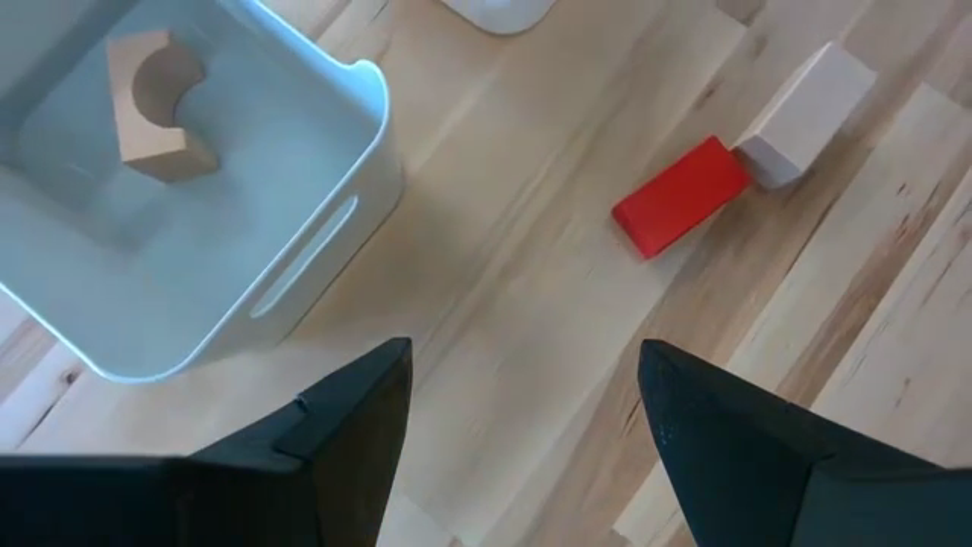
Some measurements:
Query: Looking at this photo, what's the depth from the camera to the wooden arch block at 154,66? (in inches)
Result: Approx. 9.3 in.
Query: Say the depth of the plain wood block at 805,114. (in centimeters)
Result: Approx. 22.3 cm.
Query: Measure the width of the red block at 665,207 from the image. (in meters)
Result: Approx. 0.030 m.
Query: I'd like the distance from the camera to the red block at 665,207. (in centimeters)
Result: Approx. 23.5 cm.
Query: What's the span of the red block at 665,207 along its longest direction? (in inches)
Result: Approx. 2.5 in.
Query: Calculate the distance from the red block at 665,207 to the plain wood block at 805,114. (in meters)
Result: Approx. 0.074 m.
